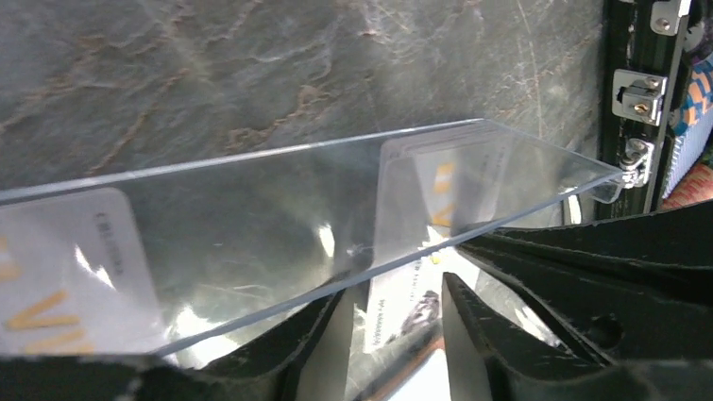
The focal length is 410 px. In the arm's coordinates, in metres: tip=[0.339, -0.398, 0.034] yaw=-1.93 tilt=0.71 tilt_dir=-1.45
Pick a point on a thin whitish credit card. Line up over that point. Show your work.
Thin whitish credit card: at (74, 288)
Spot straight below the gripper: (363, 250)
Offset right in the picture: about -0.087 m
Offset up in the picture: about 0.029 m (measured in the arm's xy plane; from this camera angle, the point appears below the landing spot)
Picture right, in the arm's axes = (cos(yaw), sin(yaw)) = (cos(-1.93), sin(-1.93)) = (-0.352, -0.936)
Picture up, in the arm's axes = (-sin(yaw), cos(yaw)) = (0.936, -0.352)
Move = offset right * picture right + offset up * picture up = -0.087 * (-0.352, -0.936) + 0.029 * (0.936, -0.352) = (0.058, 0.071) m
Goal = tip + move = (0.339, -0.398) + (0.058, 0.071) = (0.397, -0.327) m
Distance to move = sqrt(0.058^2 + 0.071^2) = 0.092 m
Lined up before the move (within 0.02 m)? 0.092 >= 0.02, so no
